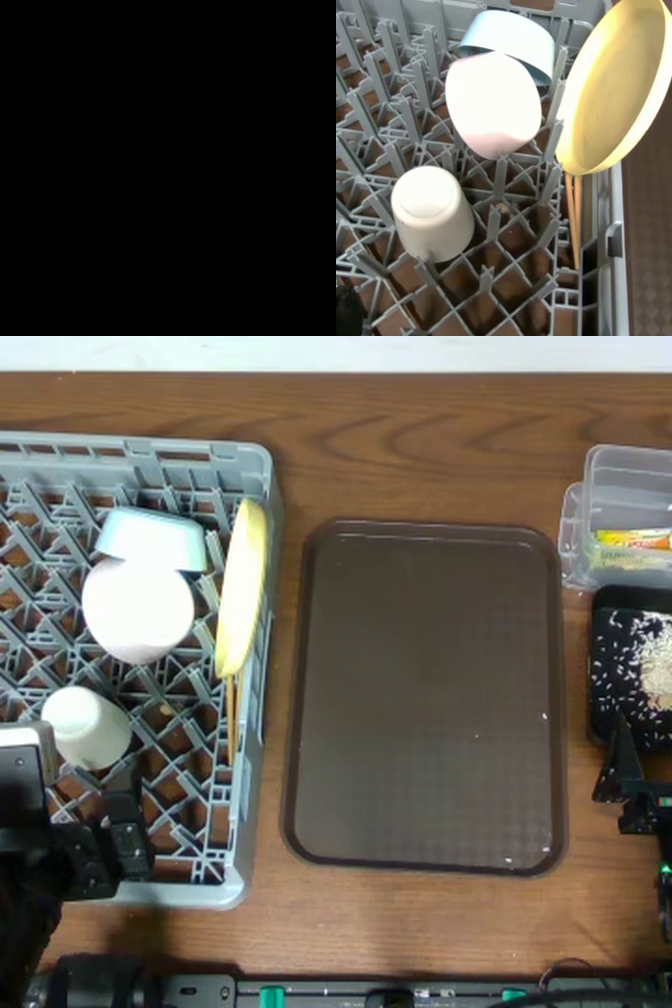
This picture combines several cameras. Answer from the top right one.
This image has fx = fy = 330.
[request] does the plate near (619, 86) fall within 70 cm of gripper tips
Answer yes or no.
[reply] Yes
